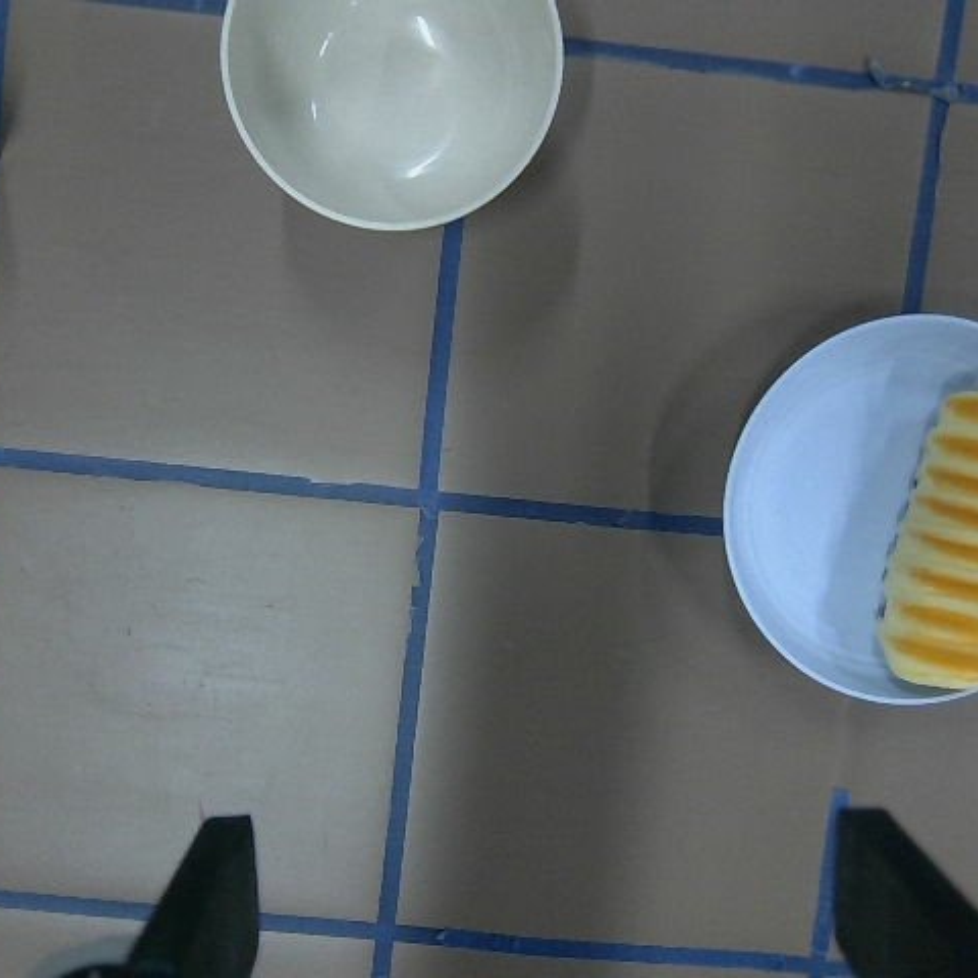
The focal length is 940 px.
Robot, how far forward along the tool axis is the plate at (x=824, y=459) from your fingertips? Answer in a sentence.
For the fingertips to be even with the plate at (x=824, y=459), the arm must advance 34.7 centimeters.
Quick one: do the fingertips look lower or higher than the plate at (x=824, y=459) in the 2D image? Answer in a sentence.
In the 2D image, the fingertips appear lower than the plate at (x=824, y=459).
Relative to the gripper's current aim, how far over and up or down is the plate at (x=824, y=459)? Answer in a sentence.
In the plane normal to the approach direction, the tool must move to align with the plate at (x=824, y=459) by 17.4 centimeters to the right and 3.6 centimeters up.
